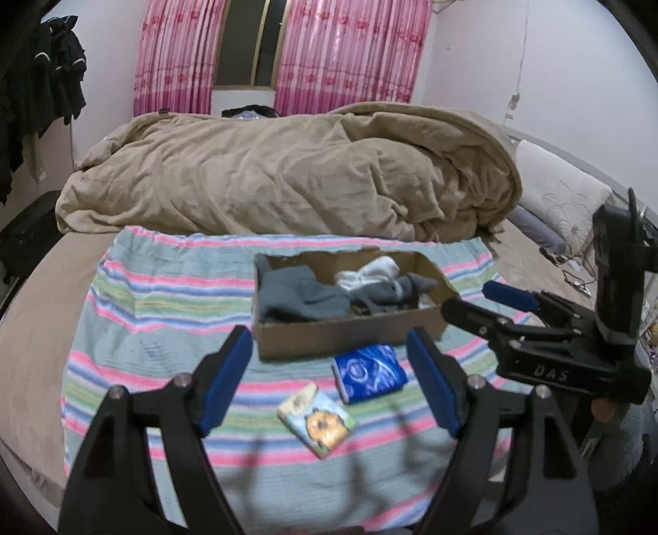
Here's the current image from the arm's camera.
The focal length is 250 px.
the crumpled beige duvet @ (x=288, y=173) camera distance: 467 mm
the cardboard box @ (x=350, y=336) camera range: 267 mm
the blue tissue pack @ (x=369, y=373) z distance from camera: 254 mm
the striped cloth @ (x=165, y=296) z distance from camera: 310 mm
